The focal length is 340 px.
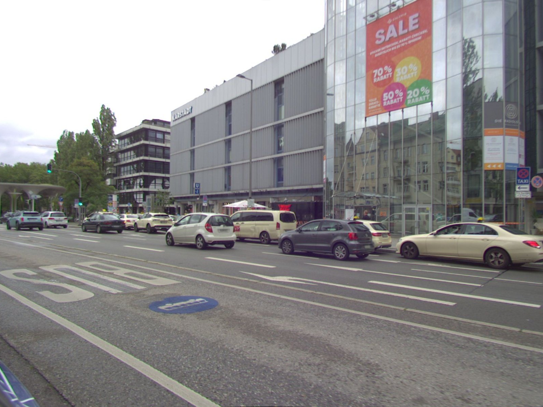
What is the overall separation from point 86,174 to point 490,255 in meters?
50.8

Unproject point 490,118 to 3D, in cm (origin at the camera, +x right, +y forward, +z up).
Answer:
(1226, 1907, 461)

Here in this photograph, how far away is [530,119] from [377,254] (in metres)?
18.5

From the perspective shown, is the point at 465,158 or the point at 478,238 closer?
the point at 478,238

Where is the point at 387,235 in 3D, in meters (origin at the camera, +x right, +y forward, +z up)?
(3.88, 11.40, -1.05)

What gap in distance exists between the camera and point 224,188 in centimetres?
5086

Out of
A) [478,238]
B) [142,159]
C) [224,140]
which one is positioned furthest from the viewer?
[142,159]

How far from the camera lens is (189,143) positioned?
59.0 m

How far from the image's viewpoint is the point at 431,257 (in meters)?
12.3

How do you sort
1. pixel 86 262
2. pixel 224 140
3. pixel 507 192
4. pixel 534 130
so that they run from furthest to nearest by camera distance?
pixel 224 140 > pixel 534 130 > pixel 507 192 > pixel 86 262

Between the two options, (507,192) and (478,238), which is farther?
(507,192)

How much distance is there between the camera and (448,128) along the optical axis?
2075cm

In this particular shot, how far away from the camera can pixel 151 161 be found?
3114 inches

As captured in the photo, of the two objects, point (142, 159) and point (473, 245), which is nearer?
point (473, 245)

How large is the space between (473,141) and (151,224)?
2248 centimetres

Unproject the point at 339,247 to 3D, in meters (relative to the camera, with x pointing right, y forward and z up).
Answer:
(2.36, 11.75, -1.48)

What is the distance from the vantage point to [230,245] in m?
13.9

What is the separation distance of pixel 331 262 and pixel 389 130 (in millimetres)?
16573

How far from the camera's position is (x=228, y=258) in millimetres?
12358

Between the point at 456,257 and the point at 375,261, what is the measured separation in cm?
264

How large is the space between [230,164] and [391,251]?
39.0 meters

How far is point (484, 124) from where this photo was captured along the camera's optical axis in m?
19.2

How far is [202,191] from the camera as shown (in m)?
55.0
